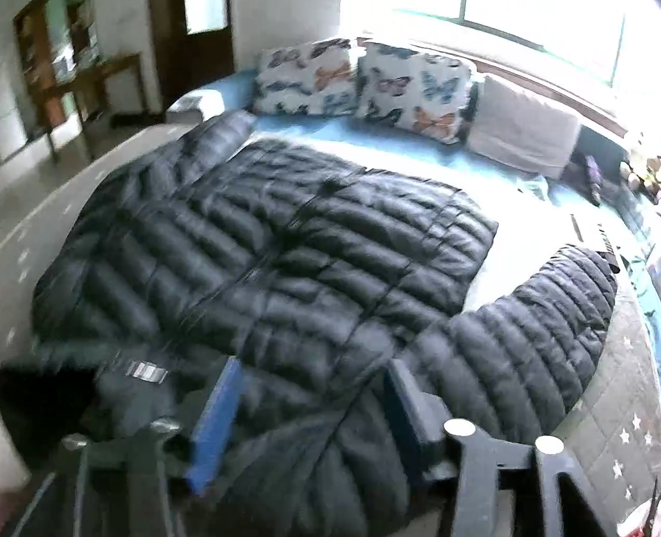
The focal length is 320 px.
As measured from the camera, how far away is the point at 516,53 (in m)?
1.570

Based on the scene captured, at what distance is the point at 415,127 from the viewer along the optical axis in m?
1.599

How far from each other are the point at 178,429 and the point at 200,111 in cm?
162.2

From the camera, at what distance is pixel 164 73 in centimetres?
200.9

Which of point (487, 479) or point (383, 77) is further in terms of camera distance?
point (383, 77)

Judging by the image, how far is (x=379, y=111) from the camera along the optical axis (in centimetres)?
163.9

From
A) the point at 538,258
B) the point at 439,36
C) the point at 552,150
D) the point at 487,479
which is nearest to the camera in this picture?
the point at 487,479

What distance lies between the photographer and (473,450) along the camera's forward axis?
2.49 inches

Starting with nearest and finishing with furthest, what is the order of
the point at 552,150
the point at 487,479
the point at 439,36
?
the point at 487,479 → the point at 552,150 → the point at 439,36

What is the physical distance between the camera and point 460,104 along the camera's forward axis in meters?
1.468

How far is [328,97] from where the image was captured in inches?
65.95

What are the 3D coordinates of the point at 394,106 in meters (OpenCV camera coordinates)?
(0.365, -0.892, 1.586)

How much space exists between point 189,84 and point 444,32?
6.550 feet

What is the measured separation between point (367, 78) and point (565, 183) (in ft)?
4.113

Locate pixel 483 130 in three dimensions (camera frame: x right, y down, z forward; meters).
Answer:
(0.838, -0.749, 1.486)

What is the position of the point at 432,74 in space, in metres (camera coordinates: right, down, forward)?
(0.559, -1.039, 1.433)

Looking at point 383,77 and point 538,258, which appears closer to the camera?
point 538,258

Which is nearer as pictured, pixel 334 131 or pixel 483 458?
pixel 483 458

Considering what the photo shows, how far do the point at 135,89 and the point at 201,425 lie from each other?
3.021m

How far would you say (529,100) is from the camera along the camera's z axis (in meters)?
1.271

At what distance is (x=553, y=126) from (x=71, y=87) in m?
3.282

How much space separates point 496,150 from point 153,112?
103.31 inches

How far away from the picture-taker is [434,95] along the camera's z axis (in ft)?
4.863
